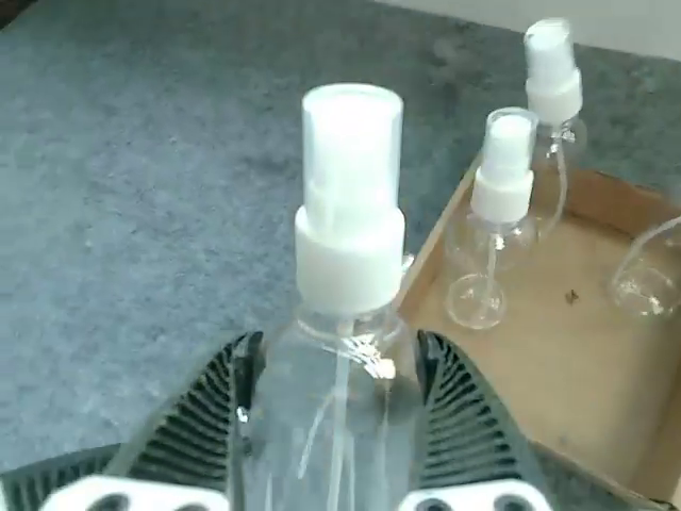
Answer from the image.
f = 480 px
estimated 3D distance, the spot at pixel (32, 426) to the spot at pixel (306, 240) = 0.299 m.
the spot at pixel (219, 145) depth value = 0.382 m.
the spot at pixel (306, 240) vs the spot at pixel (62, 411) farther = The spot at pixel (62, 411).
